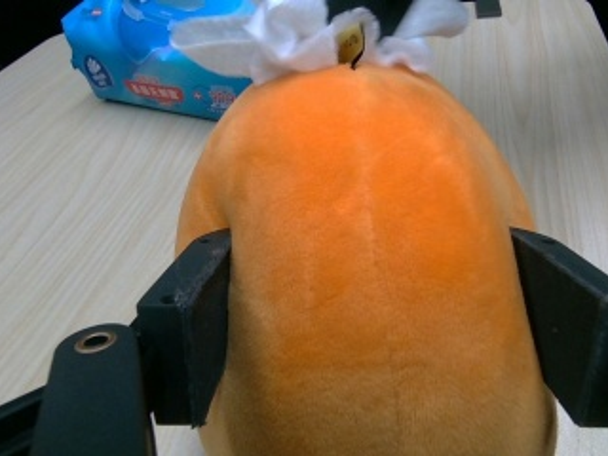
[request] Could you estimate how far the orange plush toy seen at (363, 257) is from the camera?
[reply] It's 7.3 centimetres away.
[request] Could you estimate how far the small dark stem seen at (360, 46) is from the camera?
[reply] It's 9.5 centimetres away.
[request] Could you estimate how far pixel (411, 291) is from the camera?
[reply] It's 7.1 centimetres away.
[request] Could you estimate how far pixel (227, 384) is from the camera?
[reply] It's 8.1 centimetres away.
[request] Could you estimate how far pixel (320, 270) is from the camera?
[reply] It's 7.4 centimetres away.
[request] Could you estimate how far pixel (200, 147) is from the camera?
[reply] It's 30.0 centimetres away.
